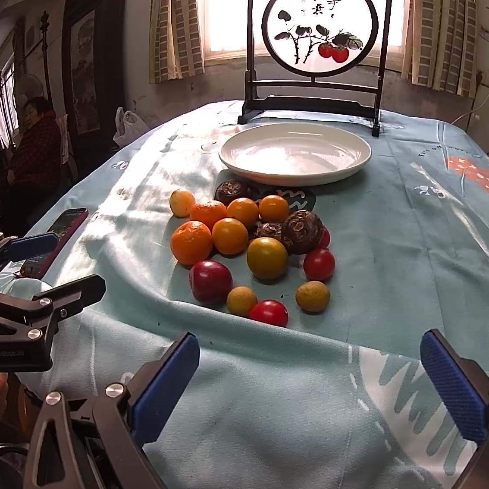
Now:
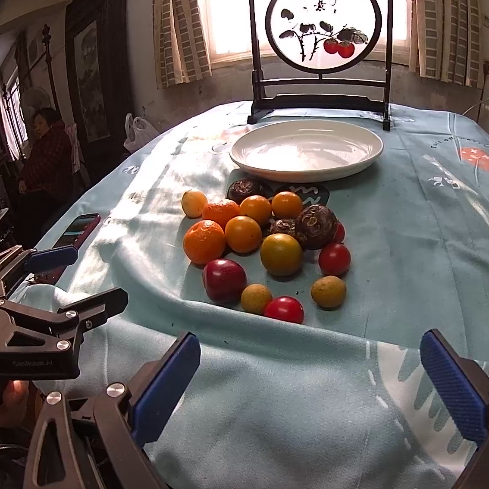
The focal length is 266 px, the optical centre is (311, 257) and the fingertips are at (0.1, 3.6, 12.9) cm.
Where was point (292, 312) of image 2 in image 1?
[276, 316]
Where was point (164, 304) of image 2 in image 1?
[151, 303]
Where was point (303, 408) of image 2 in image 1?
[287, 409]
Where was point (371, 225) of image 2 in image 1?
[356, 231]
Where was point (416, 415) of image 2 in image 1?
[396, 418]
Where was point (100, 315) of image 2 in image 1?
[75, 304]
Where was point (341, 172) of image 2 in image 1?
[329, 177]
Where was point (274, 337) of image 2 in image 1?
[258, 340]
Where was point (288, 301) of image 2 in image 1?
[273, 304]
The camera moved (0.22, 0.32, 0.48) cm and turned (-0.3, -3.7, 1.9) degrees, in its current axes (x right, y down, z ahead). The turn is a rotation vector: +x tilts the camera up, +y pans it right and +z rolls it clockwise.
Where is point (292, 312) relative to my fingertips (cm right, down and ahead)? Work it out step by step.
Match in image 1: (276, 316)
Lens distortion: small
With the camera's turn undone = (276, 316) rotated by (0.3, 3.7, -1.9) degrees = (295, 315)
Disparity in x = 295 - 292 = 3 px, too small to triangulate
Depth ~ 19.7 cm
Right of the camera ~ -1.5 cm
Down from the camera ~ 4.2 cm
From the fingertips = (right, down, depth) - fingertips = (-1.5, 4.2, 19.7) - (0.1, 3.6, 12.9) = (-1.6, 0.6, 6.8) cm
Between the fingers? no
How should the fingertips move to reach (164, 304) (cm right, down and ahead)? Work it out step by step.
Match in image 1: (151, 303)
Lens distortion: too large to triangulate
Depth ~ 21.2 cm
Right of the camera ~ -13.3 cm
Down from the camera ~ 4.2 cm
From the fingertips = (right, down, depth) - fingertips = (-13.3, 4.2, 21.2) - (0.1, 3.6, 12.9) = (-13.4, 0.6, 8.3) cm
Between the fingers? no
